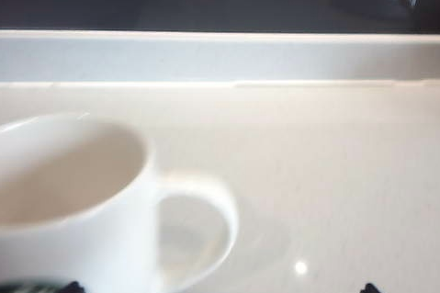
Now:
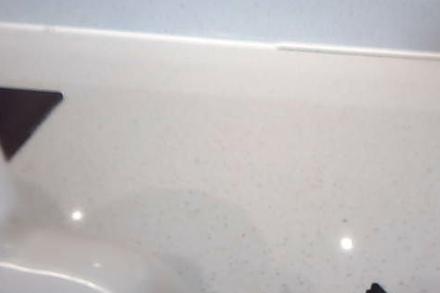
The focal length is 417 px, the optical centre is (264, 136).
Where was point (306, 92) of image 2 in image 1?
[260, 114]
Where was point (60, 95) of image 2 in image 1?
hidden
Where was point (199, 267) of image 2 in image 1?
[214, 219]
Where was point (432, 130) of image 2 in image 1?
[346, 131]
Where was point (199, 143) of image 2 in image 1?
[194, 153]
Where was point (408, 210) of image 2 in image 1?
[334, 177]
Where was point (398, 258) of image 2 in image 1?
[330, 202]
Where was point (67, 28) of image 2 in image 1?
[68, 83]
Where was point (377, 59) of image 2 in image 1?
[307, 87]
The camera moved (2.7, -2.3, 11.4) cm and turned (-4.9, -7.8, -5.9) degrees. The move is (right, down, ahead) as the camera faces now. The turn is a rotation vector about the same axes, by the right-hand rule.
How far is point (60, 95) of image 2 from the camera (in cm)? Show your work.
Match in image 1: hidden, so can't triangulate
Depth: about 26.7 cm
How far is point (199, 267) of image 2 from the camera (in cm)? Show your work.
Match in image 1: (214, 219)
Lens distortion: small
Without the rotation = (214, 219) rotated by (4.9, 7.8, 5.9) degrees = (265, 179)
Shift in y = 179 - 267 = -88 px
Pixels from centre = 179 - 136 = 43 px
Depth = (focal length * move down - pixels from centre * move ahead) / shift = (417 * (-2.3) - 43 * 11.4) / (-88) = (-959.1 - 490.2) / (-88) = -1449.3 / (-88) = 16.5 cm
